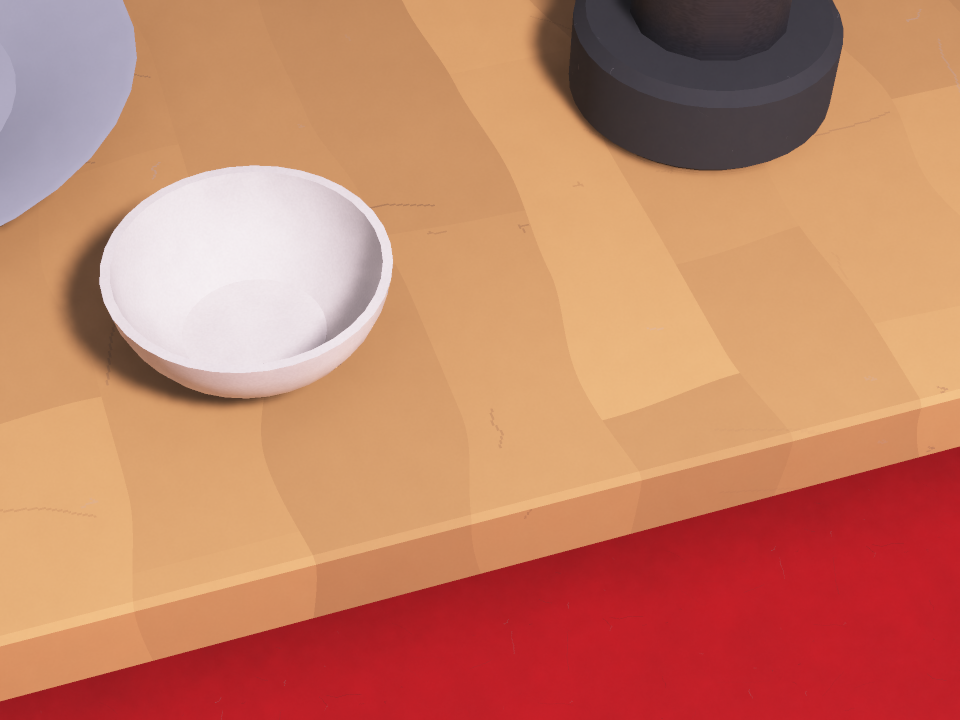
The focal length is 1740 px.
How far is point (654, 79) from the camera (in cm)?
57.4
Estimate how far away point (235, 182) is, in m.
0.544
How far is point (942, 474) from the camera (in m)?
1.338
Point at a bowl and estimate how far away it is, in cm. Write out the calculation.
Pixel: (247, 279)
Opposite edges: (100, 281), (390, 281)
Size in the image = 390 - 100 = 290 px
Actual size: about 8.5 cm
Distance from the camera = focal length * actual size / size in the image = 1740 * 8.5 / 290 = 51.0 cm
